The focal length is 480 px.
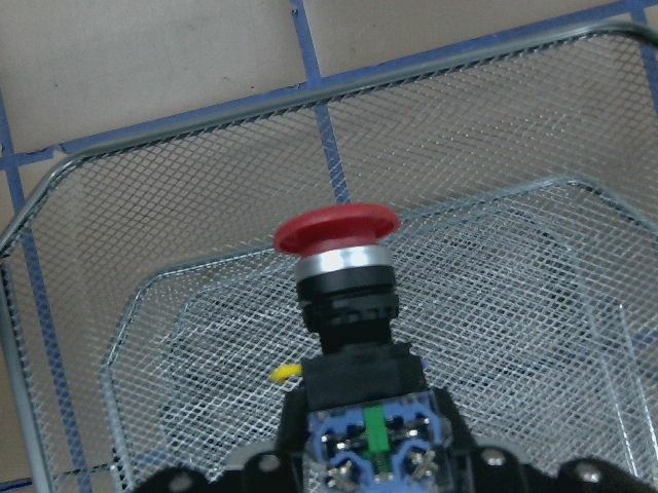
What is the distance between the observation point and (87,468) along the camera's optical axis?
354mm

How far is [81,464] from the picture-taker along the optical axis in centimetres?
35.5

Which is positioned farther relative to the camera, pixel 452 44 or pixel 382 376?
pixel 452 44

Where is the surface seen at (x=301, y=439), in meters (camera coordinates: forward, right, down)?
(0.126, -0.008, 0.051)

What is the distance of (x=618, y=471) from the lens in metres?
0.10

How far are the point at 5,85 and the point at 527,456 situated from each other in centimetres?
45.8

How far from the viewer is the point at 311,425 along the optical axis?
0.412 ft

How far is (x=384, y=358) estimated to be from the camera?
0.13 m

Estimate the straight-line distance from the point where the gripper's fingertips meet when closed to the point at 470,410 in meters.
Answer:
0.19

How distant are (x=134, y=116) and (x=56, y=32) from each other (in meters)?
0.09

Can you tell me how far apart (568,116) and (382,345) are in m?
0.29

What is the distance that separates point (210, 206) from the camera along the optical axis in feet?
1.16

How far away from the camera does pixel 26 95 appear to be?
1.180 ft

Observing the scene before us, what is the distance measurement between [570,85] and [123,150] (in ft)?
1.00

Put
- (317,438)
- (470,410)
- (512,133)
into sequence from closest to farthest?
(317,438) → (470,410) → (512,133)

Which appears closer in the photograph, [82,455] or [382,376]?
[382,376]

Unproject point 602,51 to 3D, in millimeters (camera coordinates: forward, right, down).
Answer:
(344, 196, -141)

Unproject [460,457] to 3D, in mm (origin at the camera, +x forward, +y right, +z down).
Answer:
(117, 32, 52)

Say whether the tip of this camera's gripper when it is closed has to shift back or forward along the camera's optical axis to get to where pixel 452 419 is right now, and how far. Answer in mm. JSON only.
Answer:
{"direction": "back", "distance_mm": 26}

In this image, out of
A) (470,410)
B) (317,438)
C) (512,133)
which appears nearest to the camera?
(317,438)

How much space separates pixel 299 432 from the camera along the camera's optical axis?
0.13 metres

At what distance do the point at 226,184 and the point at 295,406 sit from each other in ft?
0.79

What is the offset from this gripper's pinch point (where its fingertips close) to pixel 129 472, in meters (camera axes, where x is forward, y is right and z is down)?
(0.061, -0.105, 0.047)

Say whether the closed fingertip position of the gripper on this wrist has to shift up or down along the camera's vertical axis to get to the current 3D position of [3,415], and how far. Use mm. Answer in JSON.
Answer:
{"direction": "down", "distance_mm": 70}

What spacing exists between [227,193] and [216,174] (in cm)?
1.7

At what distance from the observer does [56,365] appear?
14.05 inches

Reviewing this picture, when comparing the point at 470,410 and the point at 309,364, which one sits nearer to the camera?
the point at 309,364
